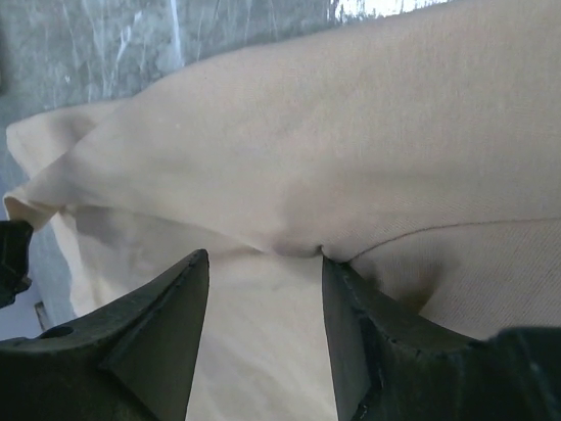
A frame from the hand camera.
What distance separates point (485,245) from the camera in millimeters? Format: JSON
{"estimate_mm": 114}
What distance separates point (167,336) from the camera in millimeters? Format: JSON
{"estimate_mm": 95}
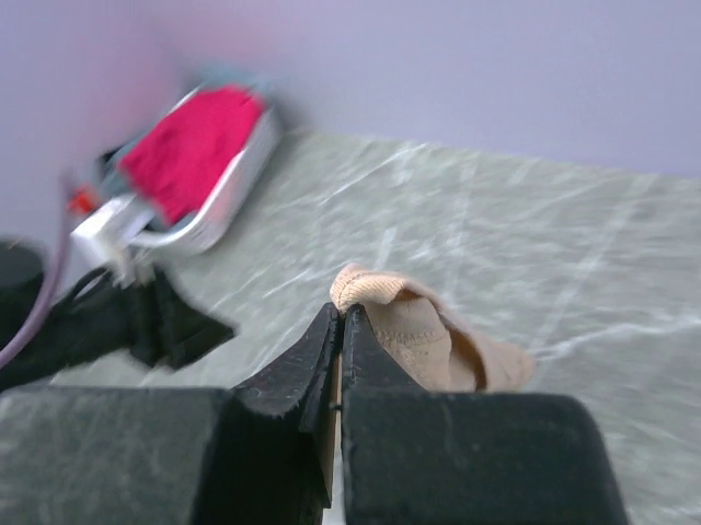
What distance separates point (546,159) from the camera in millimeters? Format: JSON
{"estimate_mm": 635}
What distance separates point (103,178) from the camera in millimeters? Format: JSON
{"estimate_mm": 779}
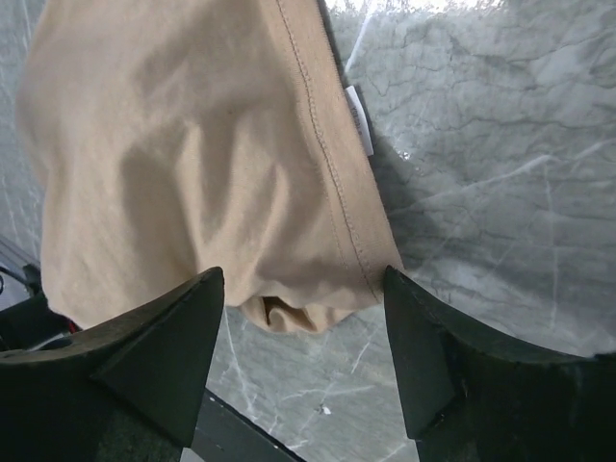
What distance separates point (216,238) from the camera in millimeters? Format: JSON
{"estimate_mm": 171}
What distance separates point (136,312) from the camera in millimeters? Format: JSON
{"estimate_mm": 97}
